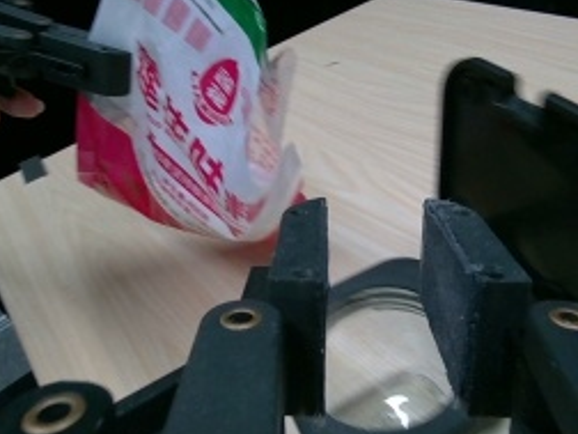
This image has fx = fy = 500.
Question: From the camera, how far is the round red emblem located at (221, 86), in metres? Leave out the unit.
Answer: 0.230

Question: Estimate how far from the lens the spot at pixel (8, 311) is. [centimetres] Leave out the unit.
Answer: 36.0

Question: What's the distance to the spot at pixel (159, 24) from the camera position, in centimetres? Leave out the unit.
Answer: 22.6

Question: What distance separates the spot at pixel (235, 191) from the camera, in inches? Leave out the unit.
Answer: 9.6

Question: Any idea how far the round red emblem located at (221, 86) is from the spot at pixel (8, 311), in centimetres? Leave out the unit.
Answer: 24.2

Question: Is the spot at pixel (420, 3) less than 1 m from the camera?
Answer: Yep

